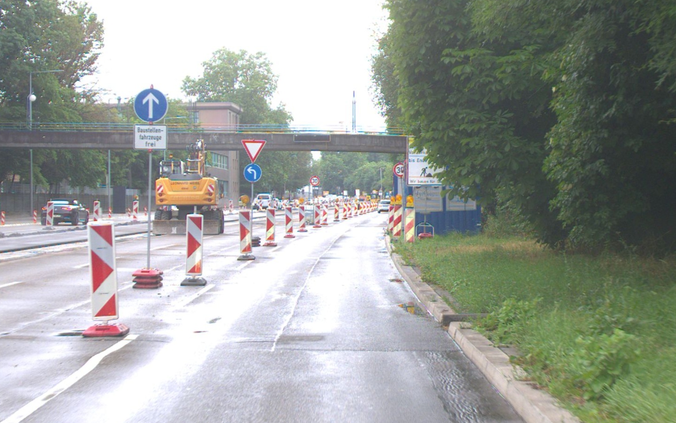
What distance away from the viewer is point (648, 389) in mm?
9774

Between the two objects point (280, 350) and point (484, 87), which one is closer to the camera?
point (280, 350)

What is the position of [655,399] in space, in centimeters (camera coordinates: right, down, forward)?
(180, 106, 911)

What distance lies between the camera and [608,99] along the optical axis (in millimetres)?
22232

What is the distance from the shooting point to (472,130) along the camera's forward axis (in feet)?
96.9

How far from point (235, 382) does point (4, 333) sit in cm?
527

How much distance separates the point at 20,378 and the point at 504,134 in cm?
1545

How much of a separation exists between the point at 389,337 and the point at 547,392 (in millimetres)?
5946

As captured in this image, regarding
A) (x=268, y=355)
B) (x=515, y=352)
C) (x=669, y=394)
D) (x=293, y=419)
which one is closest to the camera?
(x=669, y=394)

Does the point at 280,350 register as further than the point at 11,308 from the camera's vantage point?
No

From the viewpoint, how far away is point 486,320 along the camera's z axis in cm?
1733

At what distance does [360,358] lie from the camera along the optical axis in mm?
15515

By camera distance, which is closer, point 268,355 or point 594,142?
point 268,355

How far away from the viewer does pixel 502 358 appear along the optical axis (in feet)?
46.3

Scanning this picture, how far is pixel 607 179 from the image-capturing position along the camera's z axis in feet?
72.9

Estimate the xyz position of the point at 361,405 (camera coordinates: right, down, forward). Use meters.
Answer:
(0.17, 1.42, 11.82)

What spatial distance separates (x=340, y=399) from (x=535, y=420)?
1852 millimetres

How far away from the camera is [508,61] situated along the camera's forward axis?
1039 inches

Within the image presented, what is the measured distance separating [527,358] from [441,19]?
49.4ft

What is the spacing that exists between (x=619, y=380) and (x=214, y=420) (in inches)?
109

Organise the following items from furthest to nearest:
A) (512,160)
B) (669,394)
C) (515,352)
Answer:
1. (512,160)
2. (515,352)
3. (669,394)

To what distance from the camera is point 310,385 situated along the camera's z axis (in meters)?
13.1

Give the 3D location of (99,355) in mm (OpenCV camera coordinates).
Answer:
(-2266, 1356, 15257)
